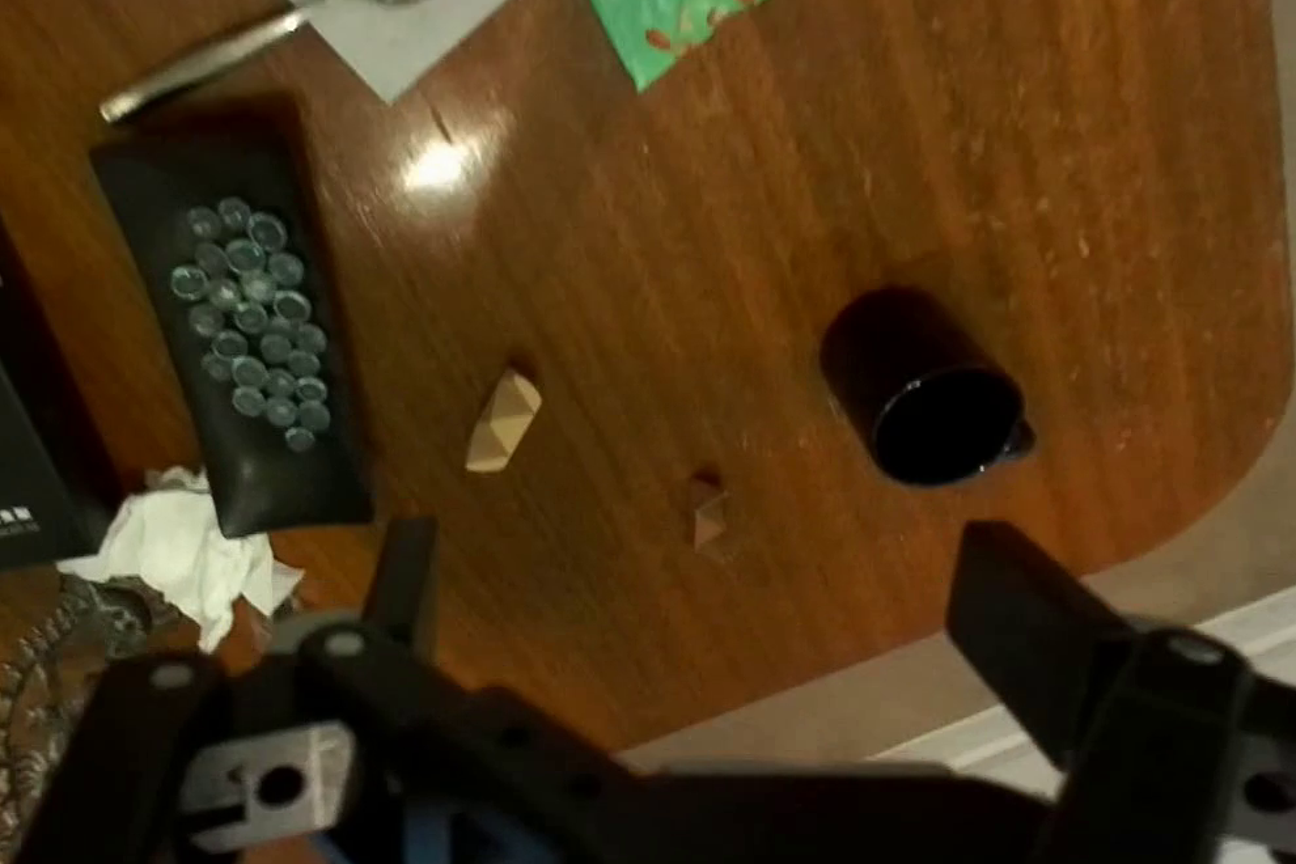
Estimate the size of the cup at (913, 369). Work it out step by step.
Physical size ≈ 12.0 cm
Edges: (869, 293), (975, 474)
Apparent size = √((975 - 869)² + (474 - 293)²) = 210 px
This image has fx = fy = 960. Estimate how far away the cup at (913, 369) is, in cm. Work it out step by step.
Depth = focal length · physical size / apparent size = 960 · 12.0 / 210 = 54.9 cm
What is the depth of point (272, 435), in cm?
59.0
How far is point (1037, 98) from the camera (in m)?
0.515
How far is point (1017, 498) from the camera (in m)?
0.672
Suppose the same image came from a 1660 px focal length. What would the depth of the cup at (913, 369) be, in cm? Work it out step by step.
Depth = focal length · physical size / apparent size = 1660 · 12.0 / 210 = 94.9 cm
